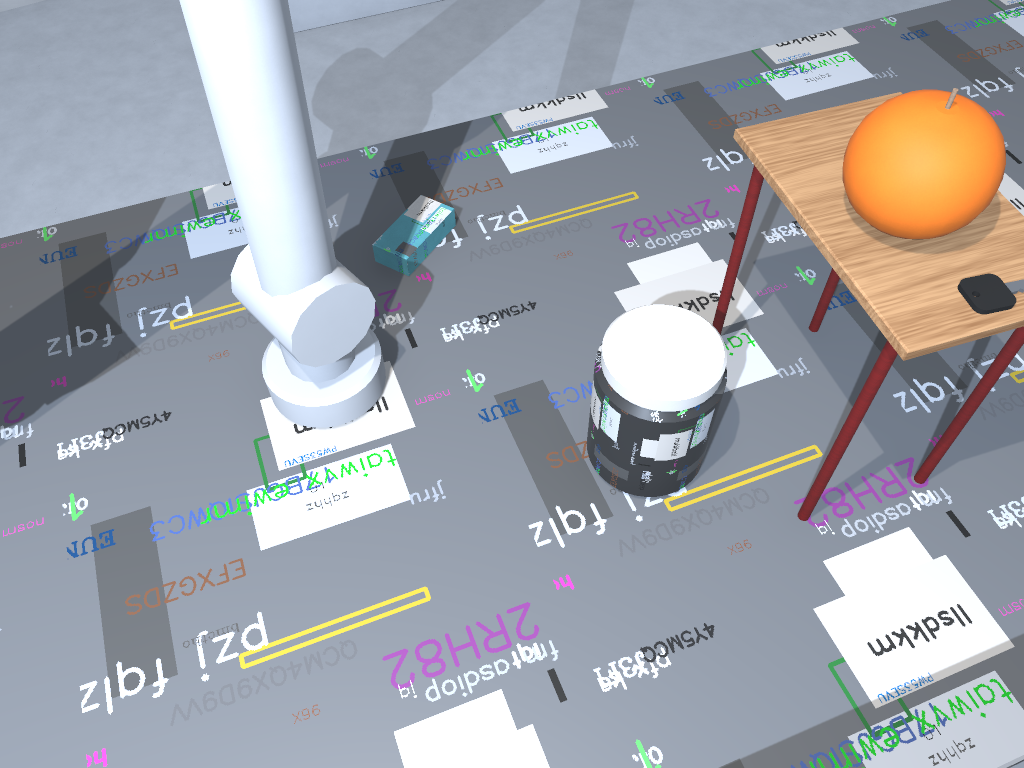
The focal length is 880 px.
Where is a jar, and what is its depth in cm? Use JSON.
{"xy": [655, 399], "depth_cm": 52.4}
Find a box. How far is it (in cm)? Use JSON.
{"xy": [414, 235], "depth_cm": 74.6}
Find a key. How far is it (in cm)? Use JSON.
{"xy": [989, 293], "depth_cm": 44.6}
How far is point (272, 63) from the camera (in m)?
0.443
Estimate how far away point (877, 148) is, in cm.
43.6
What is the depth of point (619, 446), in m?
0.573
